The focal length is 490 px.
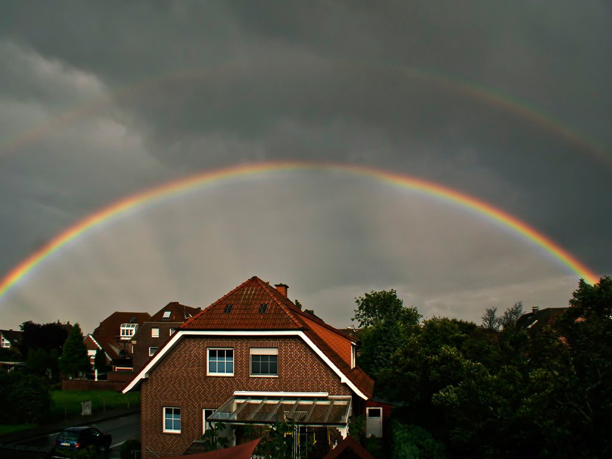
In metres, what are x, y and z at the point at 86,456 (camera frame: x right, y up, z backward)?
(-6.23, -6.47, -14.01)

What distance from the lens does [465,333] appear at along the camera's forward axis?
33531 millimetres

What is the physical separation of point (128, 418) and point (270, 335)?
76.2 feet

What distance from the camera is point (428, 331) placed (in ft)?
92.8

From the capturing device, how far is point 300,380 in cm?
2172

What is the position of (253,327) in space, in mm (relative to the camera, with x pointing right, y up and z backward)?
(-2363, -4442, -22234)

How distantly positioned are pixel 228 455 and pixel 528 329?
20.4m

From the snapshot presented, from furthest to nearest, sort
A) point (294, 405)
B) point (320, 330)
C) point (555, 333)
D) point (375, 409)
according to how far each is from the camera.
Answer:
1. point (375, 409)
2. point (320, 330)
3. point (294, 405)
4. point (555, 333)

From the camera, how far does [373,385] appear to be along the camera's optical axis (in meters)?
30.9

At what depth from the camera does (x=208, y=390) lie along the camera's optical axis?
2252cm

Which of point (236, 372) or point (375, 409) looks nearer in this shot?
point (236, 372)

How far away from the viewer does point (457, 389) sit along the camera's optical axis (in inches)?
577

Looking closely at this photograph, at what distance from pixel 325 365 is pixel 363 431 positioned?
10.1 ft

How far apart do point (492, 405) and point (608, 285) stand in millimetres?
4567

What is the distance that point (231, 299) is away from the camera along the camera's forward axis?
78.2 ft

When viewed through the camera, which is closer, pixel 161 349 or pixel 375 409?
pixel 161 349

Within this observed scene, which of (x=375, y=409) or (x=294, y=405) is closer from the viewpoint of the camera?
(x=294, y=405)

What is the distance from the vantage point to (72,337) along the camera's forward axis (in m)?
66.5

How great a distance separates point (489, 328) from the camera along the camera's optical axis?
3997 cm

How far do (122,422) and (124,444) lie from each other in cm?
1469

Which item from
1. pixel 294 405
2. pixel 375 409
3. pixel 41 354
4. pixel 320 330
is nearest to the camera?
pixel 294 405

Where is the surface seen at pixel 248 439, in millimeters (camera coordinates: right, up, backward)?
(-2450, -8925, -20906)

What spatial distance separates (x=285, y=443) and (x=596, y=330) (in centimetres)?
913
